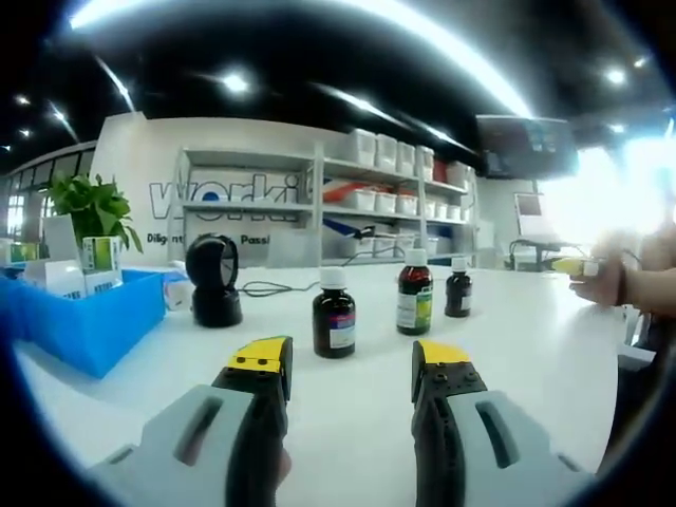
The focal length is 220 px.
camera to the point at <354, 125> distance pls
Answer in cm.
264 cm.
Estimate how far the point at <279, 262> lies from the point at <354, 125> in the physical scene. Answer in cm.
233 cm.
So how far away from us is the point at <279, 262> in this picture in cm?
122 cm.
